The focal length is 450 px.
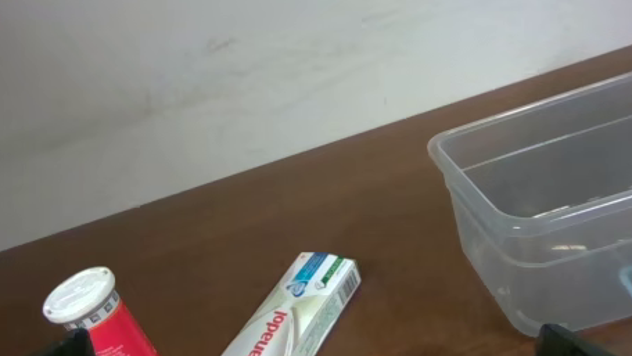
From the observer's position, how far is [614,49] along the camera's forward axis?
2.051 feet

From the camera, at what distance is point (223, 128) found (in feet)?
1.965

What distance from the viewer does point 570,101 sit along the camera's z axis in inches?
12.76

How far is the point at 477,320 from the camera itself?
299 millimetres

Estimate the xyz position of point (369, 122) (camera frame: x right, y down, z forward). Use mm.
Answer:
(74, -76, 624)

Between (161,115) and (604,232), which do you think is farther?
(161,115)

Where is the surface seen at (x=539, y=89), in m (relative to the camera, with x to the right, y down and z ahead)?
(0.291, -0.115, 0.584)

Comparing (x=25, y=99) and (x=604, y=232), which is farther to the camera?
(x=25, y=99)

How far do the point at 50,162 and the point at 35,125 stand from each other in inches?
2.02

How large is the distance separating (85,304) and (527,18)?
0.610 metres

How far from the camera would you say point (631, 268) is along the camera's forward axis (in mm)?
242

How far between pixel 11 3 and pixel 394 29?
0.446m

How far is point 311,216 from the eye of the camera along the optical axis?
1.558 ft

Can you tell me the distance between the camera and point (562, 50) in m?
0.617

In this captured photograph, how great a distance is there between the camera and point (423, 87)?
61.3 centimetres

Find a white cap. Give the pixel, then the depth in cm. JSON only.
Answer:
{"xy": [79, 294], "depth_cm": 20.1}

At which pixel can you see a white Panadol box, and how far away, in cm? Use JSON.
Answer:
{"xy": [291, 326], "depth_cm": 30.3}

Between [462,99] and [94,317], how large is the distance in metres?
0.551

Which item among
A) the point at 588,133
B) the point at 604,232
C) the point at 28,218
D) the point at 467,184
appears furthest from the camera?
the point at 28,218
